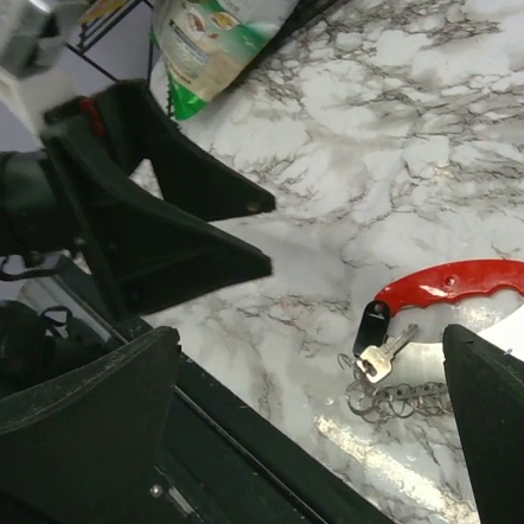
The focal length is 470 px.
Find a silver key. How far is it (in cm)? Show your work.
Position in the image: (375, 362)
Edge pixels: (363, 372), (418, 330)
Apparent span = sqrt((418 - 363)^2 + (372 - 330)^2) = 69 px
Actual span ≈ 5.2 cm
Distance = focal length * actual span / apparent span = 470 * 5.2 / 69 = 35.4 cm
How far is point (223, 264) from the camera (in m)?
0.25
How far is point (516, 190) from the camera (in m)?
0.33
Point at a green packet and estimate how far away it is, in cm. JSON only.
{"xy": [209, 31], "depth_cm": 50.3}
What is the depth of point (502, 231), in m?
0.33
